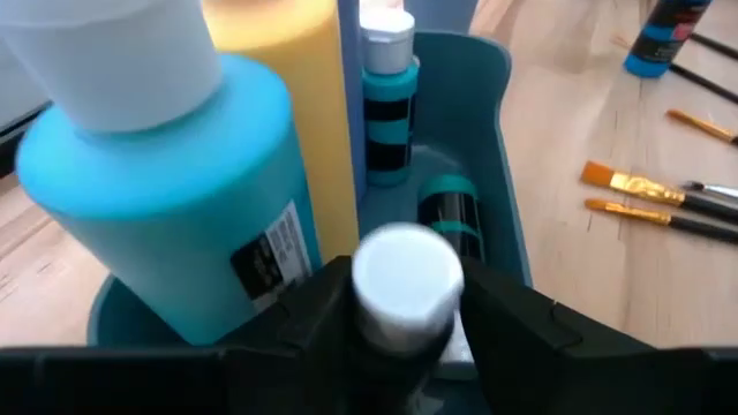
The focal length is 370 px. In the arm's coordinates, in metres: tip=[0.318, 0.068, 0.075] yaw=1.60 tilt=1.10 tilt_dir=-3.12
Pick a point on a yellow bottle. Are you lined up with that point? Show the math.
Yellow bottle: at (321, 106)
Spot straight below the gripper: (406, 275)
Offset right in the image ≈ -0.026 m
Offset up in the image ≈ 0.039 m
Image right, in the arm's axes = (cos(yaw), sin(yaw)) = (cos(1.60), sin(1.60)) = (-0.029, 1.000)
Image up, in the arm's axes = (-sin(yaw), cos(yaw)) = (-1.000, -0.029)
Move = offset right × image right + offset up × image up = -0.026 × (-0.029, 1.000) + 0.039 × (-1.000, -0.029) = (-0.038, -0.027) m
New position = tip + move = (0.318, 0.068) + (-0.038, -0.027) = (0.280, 0.041) m
Length of the move = √((-0.038)² + (-0.027)²) = 0.047 m
Lined up (within 0.02 m)? 0.047 ≥ 0.02, so no
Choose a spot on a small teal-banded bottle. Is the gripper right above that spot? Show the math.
Small teal-banded bottle: at (390, 104)
Spot straight below the gripper: (406, 275)
Offset right in the image ≈ -0.001 m
Offset up in the image ≈ 0.113 m
Image right, in the arm's axes = (cos(yaw), sin(yaw)) = (cos(1.60), sin(1.60)) = (-0.029, 1.000)
Image up, in the arm's axes = (-sin(yaw), cos(yaw)) = (-1.000, -0.029)
Move = offset right × image right + offset up × image up = -0.001 × (-0.029, 1.000) + 0.113 × (-1.000, -0.029) = (-0.113, -0.004) m
New position = tip + move = (0.318, 0.068) + (-0.113, -0.004) = (0.205, 0.064) m
Length of the move = √((-0.113)² + (-0.004)²) = 0.113 m
Lined up (within 0.02 m)? 0.113 ≥ 0.02, so no
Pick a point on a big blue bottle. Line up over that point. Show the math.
Big blue bottle: at (173, 197)
Spot straight below the gripper: (406, 275)
Offset right in the image ≈ -0.042 m
Offset up in the image ≈ -0.019 m (measured parallel to the ground, though from here the point appears above the landing spot)
Image right, in the arm's axes = (cos(yaw), sin(yaw)) = (cos(1.60), sin(1.60)) = (-0.029, 1.000)
Image up, in the arm's axes = (-sin(yaw), cos(yaw)) = (-1.000, -0.029)
Move = offset right × image right + offset up × image up = -0.042 × (-0.029, 1.000) + (-0.019) × (-1.000, -0.029) = (0.020, -0.041) m
New position = tip + move = (0.318, 0.068) + (0.020, -0.041) = (0.338, 0.027) m
Length of the move = √(0.020² + (-0.041)²) = 0.046 m
Lined up before the move (within 0.02 m)? 0.046 ≥ 0.02, so no
